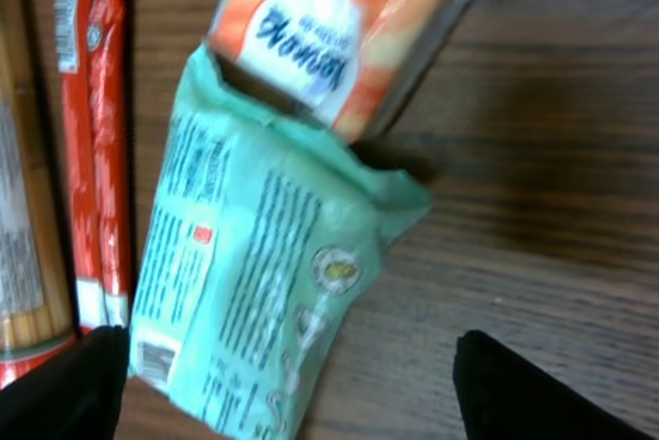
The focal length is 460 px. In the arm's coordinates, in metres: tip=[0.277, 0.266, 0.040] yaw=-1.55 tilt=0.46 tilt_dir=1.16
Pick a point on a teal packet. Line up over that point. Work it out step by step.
Teal packet: pixel (249, 272)
Where the gripper would land: (333, 300)
Error right in the picture: about -0.025 m
Error up in the picture: about 0.003 m
Picture right, in the arm's axes = (cos(yaw), sin(yaw)) = (cos(-1.55), sin(-1.55)) = (0.021, -1.000)
Picture up, in the arm's axes = (-sin(yaw), cos(yaw)) = (1.000, 0.021)
Move = error right * picture right + error up * picture up = -0.025 * (0.021, -1.000) + 0.003 * (1.000, 0.021) = (0.002, 0.025) m
New position = tip + move = (0.277, 0.266) + (0.002, 0.025) = (0.279, 0.291) m
Length of the move = sqrt(0.002^2 + 0.025^2) = 0.025 m
Lined up before the move (within 0.02 m)? 0.025 >= 0.02, so no
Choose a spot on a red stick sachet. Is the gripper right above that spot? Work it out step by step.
Red stick sachet: pixel (96, 131)
Where the gripper would land: (333, 300)
Error right in the picture: about -0.095 m
Error up in the picture: about 0.036 m
Picture right, in the arm's axes = (cos(yaw), sin(yaw)) = (cos(-1.55), sin(-1.55)) = (0.021, -1.000)
Picture up, in the arm's axes = (-sin(yaw), cos(yaw)) = (1.000, 0.021)
Move = error right * picture right + error up * picture up = -0.095 * (0.021, -1.000) + 0.036 * (1.000, 0.021) = (0.034, 0.096) m
New position = tip + move = (0.277, 0.266) + (0.034, 0.096) = (0.311, 0.362) m
Length of the move = sqrt(0.034^2 + 0.096^2) = 0.102 m
Lined up (within 0.02 m)? 0.102 >= 0.02, so no
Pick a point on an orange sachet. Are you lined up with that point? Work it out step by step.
Orange sachet: pixel (339, 11)
Where the gripper would land: (333, 300)
Error right in the picture: about -0.001 m
Error up in the picture: about 0.069 m
Picture right, in the arm's axes = (cos(yaw), sin(yaw)) = (cos(-1.55), sin(-1.55)) = (0.021, -1.000)
Picture up, in the arm's axes = (-sin(yaw), cos(yaw)) = (1.000, 0.021)
Move = error right * picture right + error up * picture up = -0.001 * (0.021, -1.000) + 0.069 * (1.000, 0.021) = (0.069, 0.002) m
New position = tip + move = (0.277, 0.266) + (0.069, 0.002) = (0.346, 0.268) m
Length of the move = sqrt(0.069^2 + 0.002^2) = 0.069 m
Lined up (within 0.02 m)? 0.069 >= 0.02, so no
